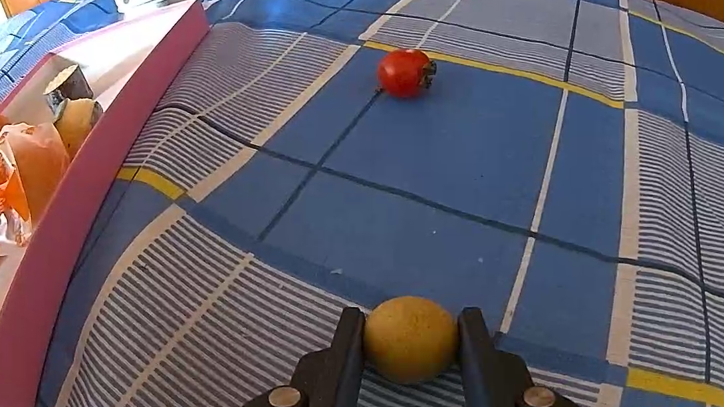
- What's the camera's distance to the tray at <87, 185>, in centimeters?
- 14.6 cm or so.
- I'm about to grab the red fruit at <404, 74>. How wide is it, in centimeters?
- I'd put it at 3.0 cm.
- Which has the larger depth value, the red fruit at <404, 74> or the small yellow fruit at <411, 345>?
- The red fruit is further.
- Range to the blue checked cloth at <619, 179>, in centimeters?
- Approximately 16.9 cm.
